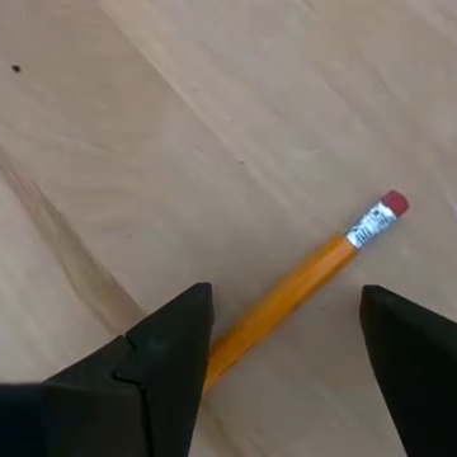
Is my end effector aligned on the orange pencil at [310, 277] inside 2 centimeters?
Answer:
Yes.
